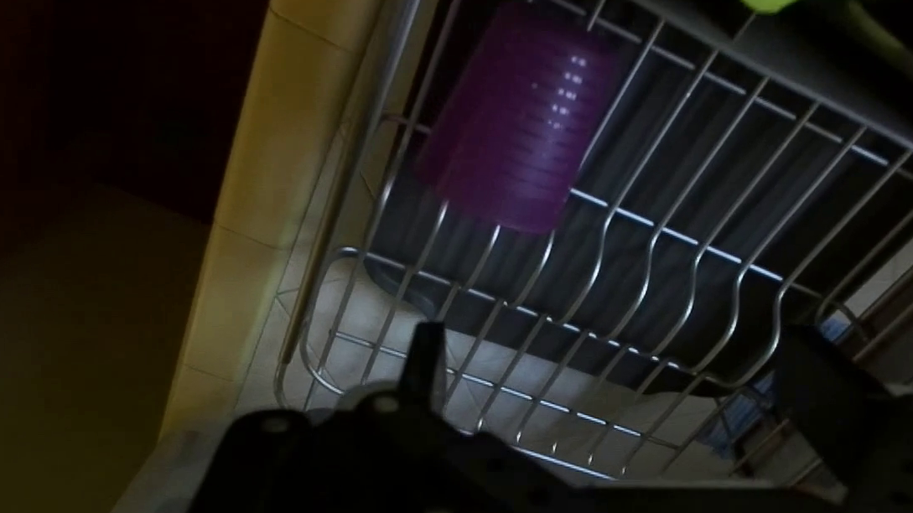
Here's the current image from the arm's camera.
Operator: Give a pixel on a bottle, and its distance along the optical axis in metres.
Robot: not found
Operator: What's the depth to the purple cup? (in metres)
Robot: 0.29 m
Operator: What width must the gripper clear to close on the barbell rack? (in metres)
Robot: not in this picture
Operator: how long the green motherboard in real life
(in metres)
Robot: not in view
